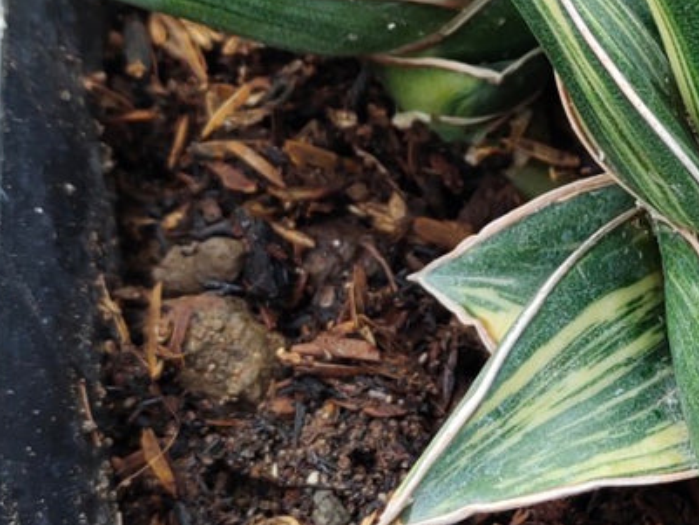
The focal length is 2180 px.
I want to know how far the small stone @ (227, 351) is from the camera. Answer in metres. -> 0.213
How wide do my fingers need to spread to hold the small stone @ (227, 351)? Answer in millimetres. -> 10
